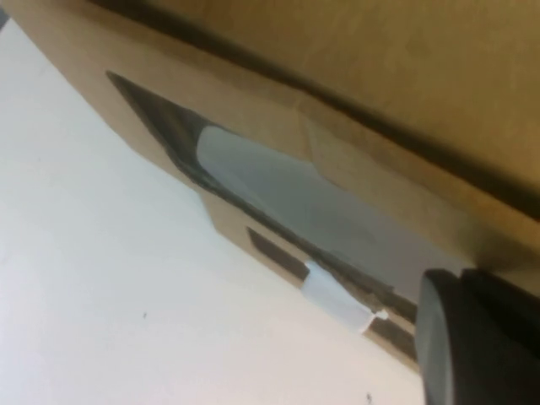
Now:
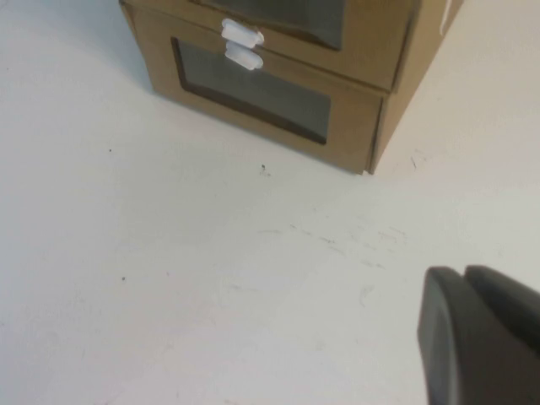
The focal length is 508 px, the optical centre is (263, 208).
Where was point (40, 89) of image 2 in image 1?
[69, 202]
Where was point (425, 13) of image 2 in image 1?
out of view
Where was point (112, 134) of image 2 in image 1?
[149, 290]
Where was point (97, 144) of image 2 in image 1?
[126, 304]
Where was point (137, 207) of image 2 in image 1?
out of view
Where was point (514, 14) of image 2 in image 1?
out of view
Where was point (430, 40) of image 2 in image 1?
out of view
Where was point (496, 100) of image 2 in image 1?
out of view
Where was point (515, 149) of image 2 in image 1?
out of view
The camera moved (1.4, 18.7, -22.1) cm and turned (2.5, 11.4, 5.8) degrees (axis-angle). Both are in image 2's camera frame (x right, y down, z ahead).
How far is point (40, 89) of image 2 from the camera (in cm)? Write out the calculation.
Match in image 1: (69, 202)
Lens distortion: small
Without the rotation = (69, 202) rotated by (-2.5, -11.4, -5.8) degrees = (-57, 252)
Disparity in y = 252 - 89 = 163 px
Pixels from centre = 252 - 208 = 44 px
Depth = (focal length * move down - pixels from centre * move ahead) / disparity = (508 * 18.7 - 44 * (-22.1)) / 163 = (9499.6 - (-972.4)) / 163 = 10472 / 163 = 64.2 cm
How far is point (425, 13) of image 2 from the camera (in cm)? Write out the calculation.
Match in image 1: out of view, so can't triangulate
Depth by eye: about 37.7 cm
